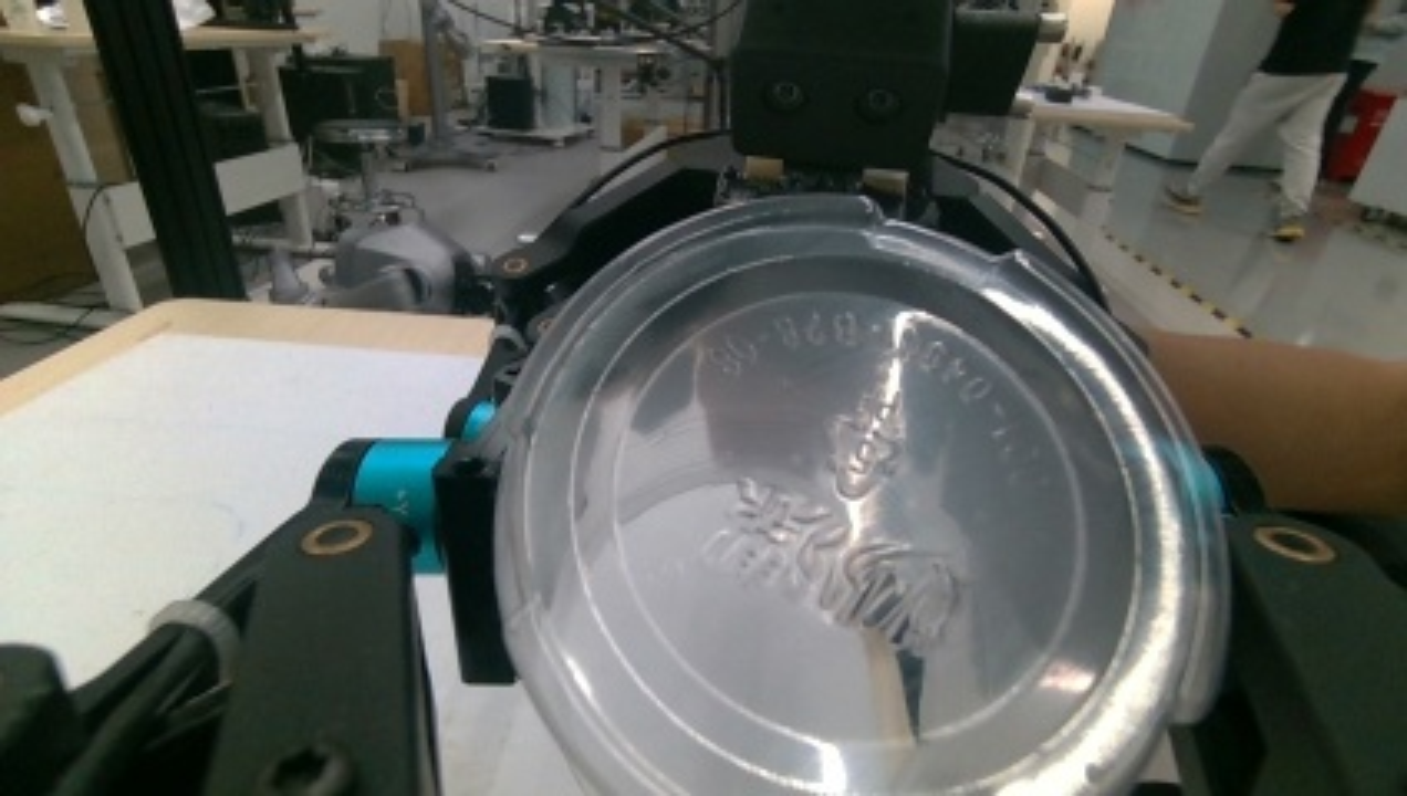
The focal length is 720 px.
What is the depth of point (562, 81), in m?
4.365
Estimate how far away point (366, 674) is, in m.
0.054
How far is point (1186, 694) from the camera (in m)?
0.063
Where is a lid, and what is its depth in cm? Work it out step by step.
Pixel: (861, 555)
Endpoints: (502, 494), (1212, 494)
Size in the image = 1212 - 502 = 710 px
True size ≈ 7.1 cm
Depth = focal length × true size / size in the image = 720 × 7.1 / 710 = 7.2 cm
